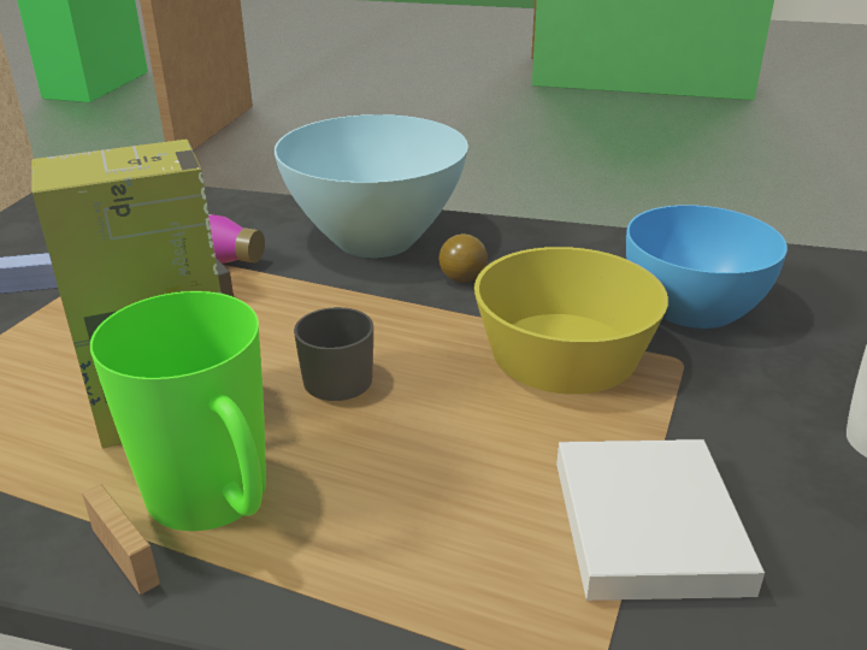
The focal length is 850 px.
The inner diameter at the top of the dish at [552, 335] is 13.6 cm.
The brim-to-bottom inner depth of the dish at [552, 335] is 5.3 cm.
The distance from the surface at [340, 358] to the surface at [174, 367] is 11.3 cm.
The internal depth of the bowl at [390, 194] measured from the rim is 9.0 cm.
